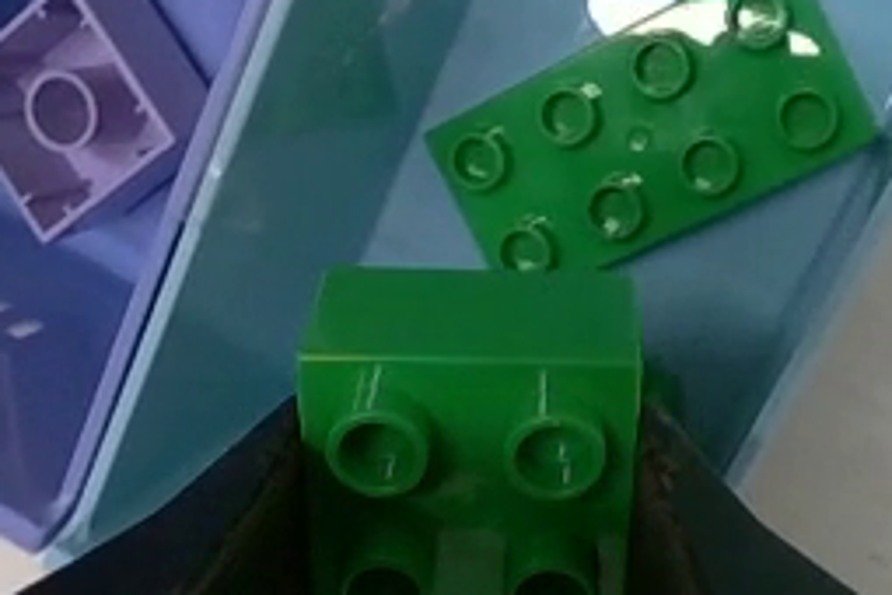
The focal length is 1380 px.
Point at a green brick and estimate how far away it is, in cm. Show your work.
Pixel: (722, 103)
Endpoints: (471, 223), (837, 40)
Size in pixels = sqrt((837 - 471)^2 + (223 - 40)^2) = 409 px
Actual size: about 6.3 cm
Distance from the camera = focal length * actual size / size in pixels = 1380 * 6.3 / 409 = 21.3 cm
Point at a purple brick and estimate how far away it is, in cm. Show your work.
Pixel: (85, 96)
Endpoints: (23, 11), (145, 190)
Size in pixels = sqrt((145 - 23)^2 + (190 - 11)^2) = 217 px
Actual size: about 3.4 cm
Distance from the camera = focal length * actual size / size in pixels = 1380 * 3.4 / 217 = 21.6 cm
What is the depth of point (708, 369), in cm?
22.3
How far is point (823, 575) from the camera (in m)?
0.10
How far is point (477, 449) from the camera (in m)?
0.13
